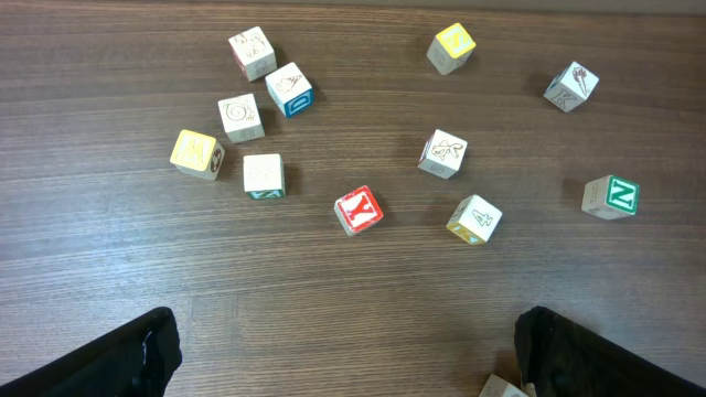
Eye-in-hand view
[request] In this gripper-camera view, which is farther from the fingertips: the plain cube near (x=445, y=149) or the pale wooden cube near (x=571, y=86)?
[reply] The pale wooden cube
[request] Picture-wise, is the pale wooden cube near (x=571, y=86) up or down from the red-marked cube near (x=356, y=207)?
[reply] Up
[request] Keeping the pale wooden cube near (x=571, y=86) where it is, which way must the red-marked cube near (x=356, y=207) be moved to reach it, right or left?
[reply] Right
[request] With a forward move of 300 mm, do the fingertips end up short of where they'd be level with the red-marked cube near (x=356, y=207)? Return a boolean.
[reply] False
